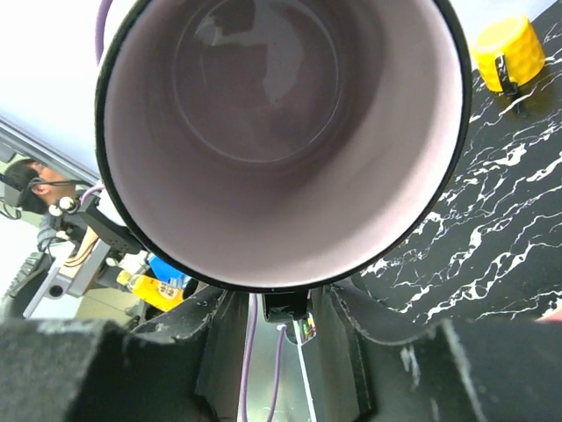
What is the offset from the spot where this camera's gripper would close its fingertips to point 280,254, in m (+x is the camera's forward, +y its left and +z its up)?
(-0.037, 0.000, 0.006)

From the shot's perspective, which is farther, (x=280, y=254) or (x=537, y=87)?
(x=537, y=87)

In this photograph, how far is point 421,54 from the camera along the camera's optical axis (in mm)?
86

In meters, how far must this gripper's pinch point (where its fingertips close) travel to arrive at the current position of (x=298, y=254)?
0.038

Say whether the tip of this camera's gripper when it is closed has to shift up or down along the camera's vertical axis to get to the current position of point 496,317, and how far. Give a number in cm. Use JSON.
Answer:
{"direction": "down", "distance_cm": 10.2}

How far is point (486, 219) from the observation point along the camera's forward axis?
0.476m

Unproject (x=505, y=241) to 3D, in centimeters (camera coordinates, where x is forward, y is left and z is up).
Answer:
(44.0, -28.6, -3.4)

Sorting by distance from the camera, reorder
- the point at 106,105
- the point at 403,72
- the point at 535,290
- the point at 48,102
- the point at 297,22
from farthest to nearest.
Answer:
the point at 48,102
the point at 535,290
the point at 297,22
the point at 403,72
the point at 106,105

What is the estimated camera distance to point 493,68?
1.790 ft

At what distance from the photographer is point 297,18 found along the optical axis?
0.390 ft

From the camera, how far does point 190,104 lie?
0.126 m

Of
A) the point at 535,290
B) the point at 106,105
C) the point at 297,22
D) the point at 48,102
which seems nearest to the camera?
the point at 106,105

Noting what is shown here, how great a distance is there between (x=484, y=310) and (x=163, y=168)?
436 mm

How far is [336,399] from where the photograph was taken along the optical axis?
0.065m

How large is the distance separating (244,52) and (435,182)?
80 millimetres

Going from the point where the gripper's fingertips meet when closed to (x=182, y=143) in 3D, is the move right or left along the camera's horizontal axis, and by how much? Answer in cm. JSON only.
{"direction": "left", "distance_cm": 3.5}

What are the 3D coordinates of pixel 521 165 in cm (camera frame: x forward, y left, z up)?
(48.1, -33.5, 6.9)

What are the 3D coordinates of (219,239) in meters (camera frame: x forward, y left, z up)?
(0.110, 0.021, -0.008)

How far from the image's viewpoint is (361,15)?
0.329 feet

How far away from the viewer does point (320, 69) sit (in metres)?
0.128

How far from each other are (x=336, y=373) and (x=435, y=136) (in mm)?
66

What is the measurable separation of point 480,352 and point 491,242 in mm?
494

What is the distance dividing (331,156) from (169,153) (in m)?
0.060

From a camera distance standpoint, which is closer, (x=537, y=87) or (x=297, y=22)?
(x=297, y=22)

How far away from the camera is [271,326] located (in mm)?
662

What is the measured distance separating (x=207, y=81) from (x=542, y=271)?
437mm

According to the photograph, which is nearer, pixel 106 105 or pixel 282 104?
pixel 106 105
